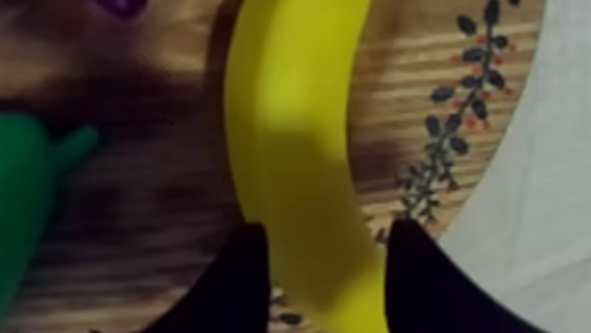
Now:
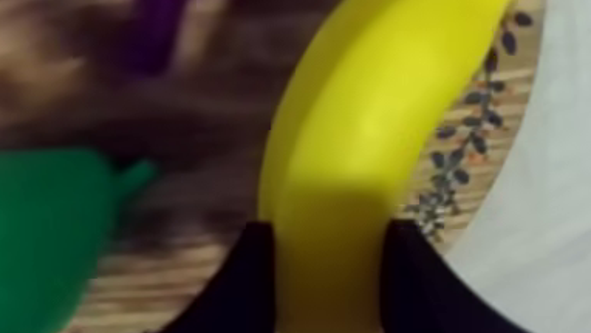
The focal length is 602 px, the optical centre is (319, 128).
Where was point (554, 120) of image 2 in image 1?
[540, 140]
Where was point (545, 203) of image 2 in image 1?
[522, 231]
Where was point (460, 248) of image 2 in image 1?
hidden
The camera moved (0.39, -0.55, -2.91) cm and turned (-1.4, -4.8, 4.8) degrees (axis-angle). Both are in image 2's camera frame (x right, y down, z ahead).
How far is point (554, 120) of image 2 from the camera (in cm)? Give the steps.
In image 1: (540, 140)
Lens distortion: too large to triangulate
Depth ≈ 25.5 cm
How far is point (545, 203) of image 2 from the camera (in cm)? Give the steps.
In image 1: (522, 231)
Lens distortion: too large to triangulate
Depth ≈ 26.5 cm
